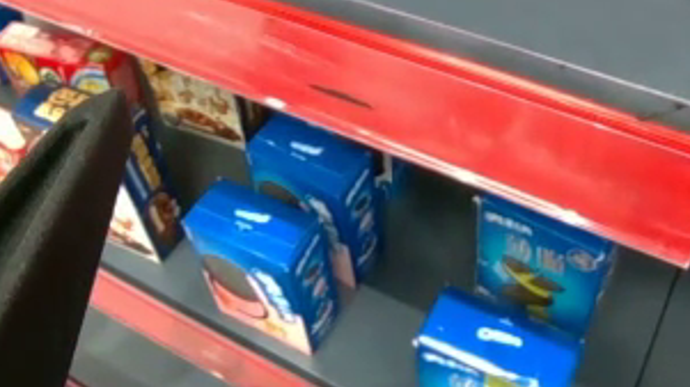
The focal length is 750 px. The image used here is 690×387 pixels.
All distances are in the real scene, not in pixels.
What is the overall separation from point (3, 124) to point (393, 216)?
0.363 meters

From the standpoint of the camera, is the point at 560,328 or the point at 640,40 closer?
the point at 640,40

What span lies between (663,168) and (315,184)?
1.202 feet

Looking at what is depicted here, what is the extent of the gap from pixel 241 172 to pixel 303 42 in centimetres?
52.1

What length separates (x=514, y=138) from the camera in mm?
247

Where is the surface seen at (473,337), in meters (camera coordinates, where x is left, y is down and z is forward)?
(-0.086, 0.096, 0.503)

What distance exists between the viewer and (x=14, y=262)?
87 mm

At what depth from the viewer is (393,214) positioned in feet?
2.343

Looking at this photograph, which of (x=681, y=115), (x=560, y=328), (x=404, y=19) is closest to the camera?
(x=681, y=115)

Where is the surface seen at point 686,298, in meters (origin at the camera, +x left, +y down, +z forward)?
(-0.294, 0.091, 0.640)

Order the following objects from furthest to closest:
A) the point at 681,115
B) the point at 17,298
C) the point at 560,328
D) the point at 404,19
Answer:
the point at 560,328
the point at 404,19
the point at 681,115
the point at 17,298

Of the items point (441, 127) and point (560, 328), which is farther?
point (560, 328)

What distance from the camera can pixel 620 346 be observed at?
0.626m

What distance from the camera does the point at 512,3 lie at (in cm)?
25.4

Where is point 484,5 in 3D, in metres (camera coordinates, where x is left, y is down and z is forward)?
(-0.049, -0.066, 0.255)

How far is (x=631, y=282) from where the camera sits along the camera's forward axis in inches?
25.78

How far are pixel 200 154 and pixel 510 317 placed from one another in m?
0.420

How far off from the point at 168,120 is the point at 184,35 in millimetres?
547

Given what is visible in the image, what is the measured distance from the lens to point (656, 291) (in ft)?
2.126

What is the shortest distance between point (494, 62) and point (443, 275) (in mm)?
442

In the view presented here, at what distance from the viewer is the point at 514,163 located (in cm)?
25.3

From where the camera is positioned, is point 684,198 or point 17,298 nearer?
point 17,298

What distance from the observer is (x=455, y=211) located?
2.315 ft
